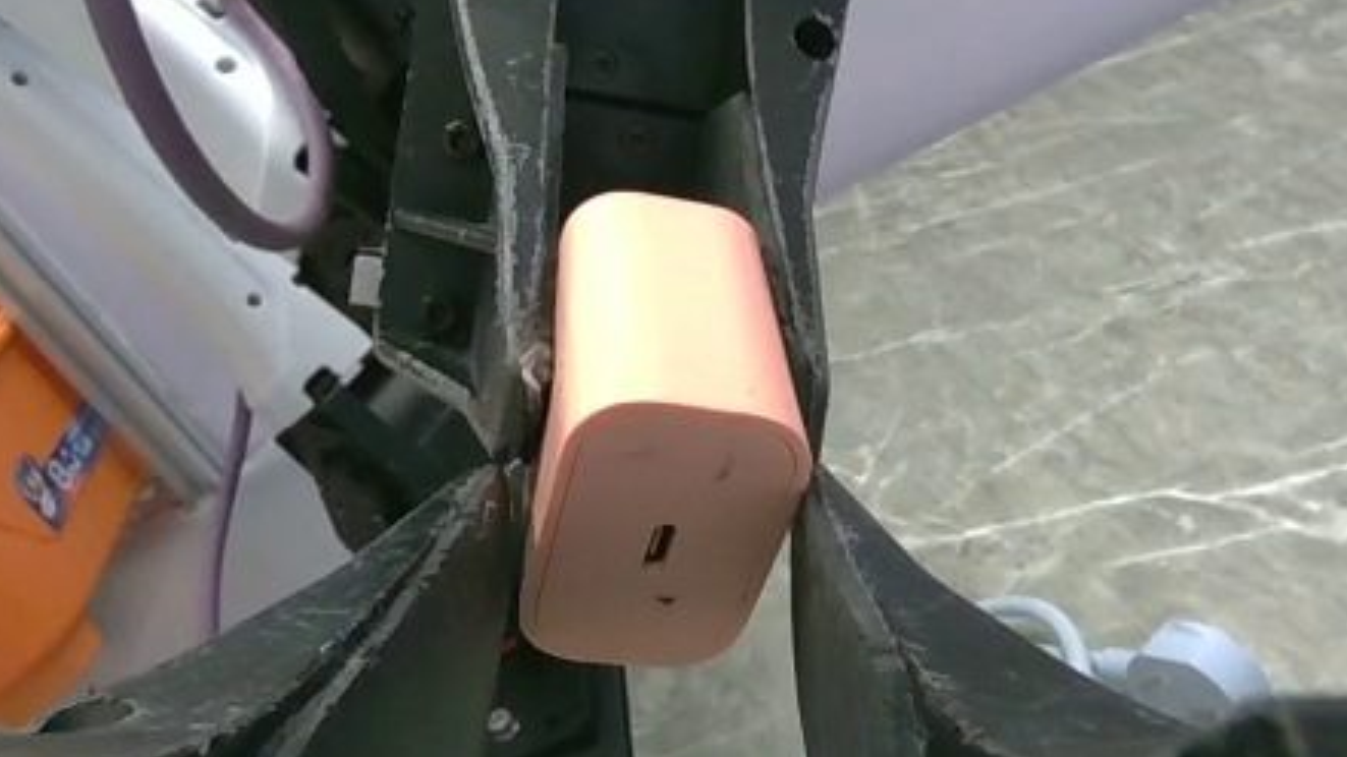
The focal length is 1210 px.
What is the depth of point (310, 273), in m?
0.361
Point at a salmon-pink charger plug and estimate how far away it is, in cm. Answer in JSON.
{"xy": [673, 477], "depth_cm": 12.8}
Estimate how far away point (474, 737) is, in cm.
12.9
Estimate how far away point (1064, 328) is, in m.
0.529
